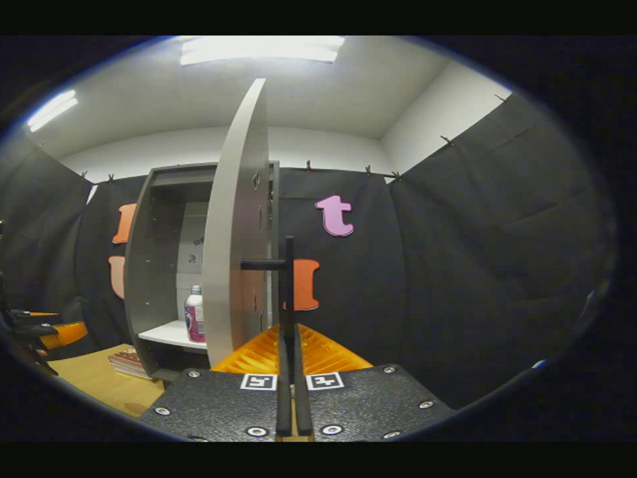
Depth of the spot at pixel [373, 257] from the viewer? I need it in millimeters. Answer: 979
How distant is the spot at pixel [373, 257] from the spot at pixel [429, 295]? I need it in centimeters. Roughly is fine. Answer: 37
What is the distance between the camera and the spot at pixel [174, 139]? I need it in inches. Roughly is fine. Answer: 49
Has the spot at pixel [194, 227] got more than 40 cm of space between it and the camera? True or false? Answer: true
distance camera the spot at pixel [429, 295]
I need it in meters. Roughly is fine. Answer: 0.82
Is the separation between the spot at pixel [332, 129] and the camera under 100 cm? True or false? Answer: false
